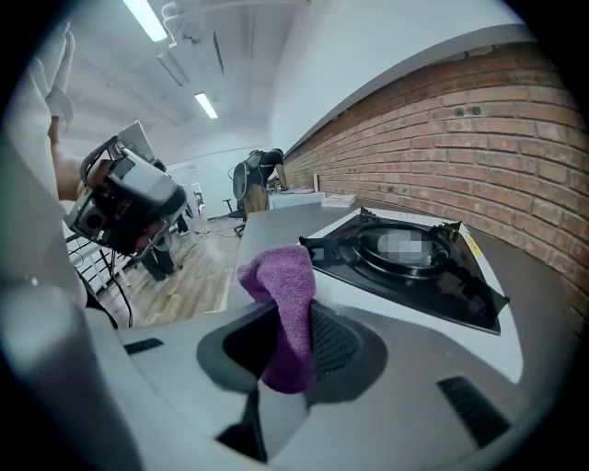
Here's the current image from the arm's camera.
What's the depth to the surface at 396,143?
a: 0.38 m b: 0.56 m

b

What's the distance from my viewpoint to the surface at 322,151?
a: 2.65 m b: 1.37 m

b

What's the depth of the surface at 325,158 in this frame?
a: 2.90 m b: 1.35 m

b

